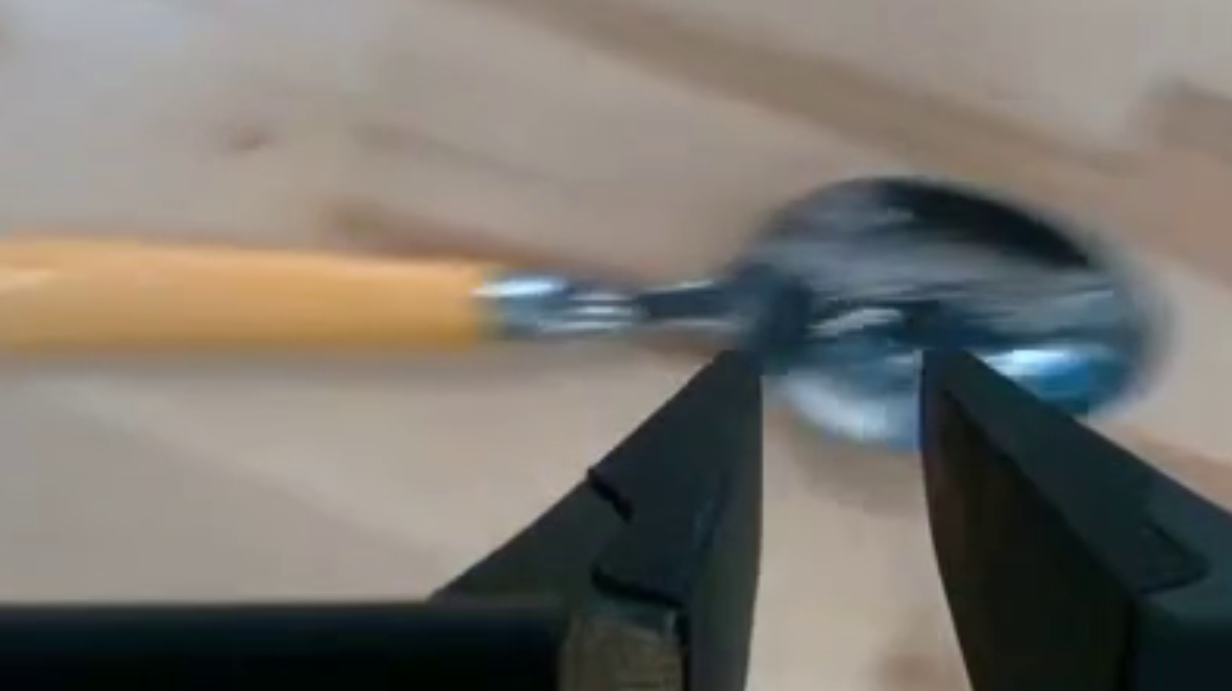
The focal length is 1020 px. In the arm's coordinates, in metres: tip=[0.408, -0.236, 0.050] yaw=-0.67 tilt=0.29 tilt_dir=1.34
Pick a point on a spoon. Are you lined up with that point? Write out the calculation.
Spoon: at (802, 314)
Going straight down, the gripper lands at: (865, 308)
Offset right in the picture ≈ -0.010 m
Offset up in the picture ≈ -0.002 m
Picture right, in the arm's axes = (cos(yaw), sin(yaw)) = (cos(-0.67), sin(-0.67)) = (0.784, -0.621)
Picture up, in the arm's axes = (-sin(yaw), cos(yaw)) = (0.621, 0.784)
Move = offset right × picture right + offset up × picture up = -0.010 × (0.784, -0.621) + (-0.002) × (0.621, 0.784) = (-0.009, 0.005) m
New position = tip + move = (0.408, -0.236) + (-0.009, 0.005) = (0.399, -0.231) m
Distance to move = √((-0.009)² + 0.005²) = 0.010 m
Lined up (within 0.02 m)? 0.010 < 0.02, so yes
